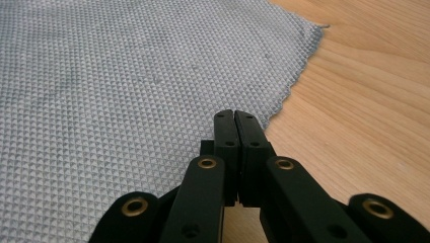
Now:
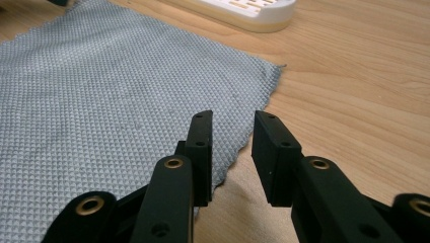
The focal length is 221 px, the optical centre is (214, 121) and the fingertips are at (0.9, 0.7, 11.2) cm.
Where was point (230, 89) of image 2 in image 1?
[262, 48]
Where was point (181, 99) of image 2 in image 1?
[206, 54]
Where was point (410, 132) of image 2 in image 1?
out of view
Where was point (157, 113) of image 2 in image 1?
[179, 68]
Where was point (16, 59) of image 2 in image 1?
out of view
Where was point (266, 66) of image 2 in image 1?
[305, 25]
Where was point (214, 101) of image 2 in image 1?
[244, 60]
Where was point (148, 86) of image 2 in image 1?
[169, 36]
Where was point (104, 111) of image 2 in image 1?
[120, 60]
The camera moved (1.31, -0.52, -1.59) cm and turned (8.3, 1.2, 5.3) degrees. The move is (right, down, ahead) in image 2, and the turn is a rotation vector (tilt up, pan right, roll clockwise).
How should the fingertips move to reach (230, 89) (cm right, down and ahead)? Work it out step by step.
In image 1: (262, 48)
Lens distortion: small
With the camera's turn undone = (262, 48) rotated by (-8.3, -1.2, -5.3) degrees = (250, 79)
Parallax in x = 250 - 230 = 20 px
Pixels from centre = 250 - 214 = 36 px
Depth = (focal length * move right - pixels from centre * move ahead) / parallax = (221 * 1.31 - 36 * (-1.59)) / 20 = (289.51 - (-57.24)) / 20 = 346.75 / 20 = 17.3 cm
Right of the camera = (x - centre x) * depth / focal length = (230 - 214) * 17.3 / 221 = 1.3 cm
Down from the camera = (y - centre y) * depth / focal length = (89 - 121) * 17.3 / 221 = -2.5 cm
From the fingertips = (right, down, depth) - fingertips = (1.3, -2.5, 17.3) - (0.9, 0.7, 11.2) = (0.4, -3.2, 6.1) cm
Between the fingers? no
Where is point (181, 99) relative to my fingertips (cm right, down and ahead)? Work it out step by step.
In image 1: (206, 54)
Lens distortion: small
With the camera's turn undone = (206, 54) rotated by (-8.3, -1.2, -5.3) degrees = (197, 89)
Parallax in x = 197 - 181 = 16 px
Pixels from centre = 197 - 214 = -17 px
Depth = (focal length * move right - pixels from centre * move ahead) / parallax = (221 * 1.31 - (-17) * (-1.59)) / 16 = (289.51 - 27.03) / 16 = 262.48 / 16 = 16.4 cm
Right of the camera = (x - centre x) * depth / focal length = (181 - 214) * 16.4 / 221 = -2.4 cm
Down from the camera = (y - centre y) * depth / focal length = (99 - 121) * 16.4 / 221 = -1.6 cm
From the fingertips = (right, down, depth) - fingertips = (-2.4, -1.6, 16.4) - (0.9, 0.7, 11.2) = (-3.3, -2.3, 5.2) cm
Between the fingers? no
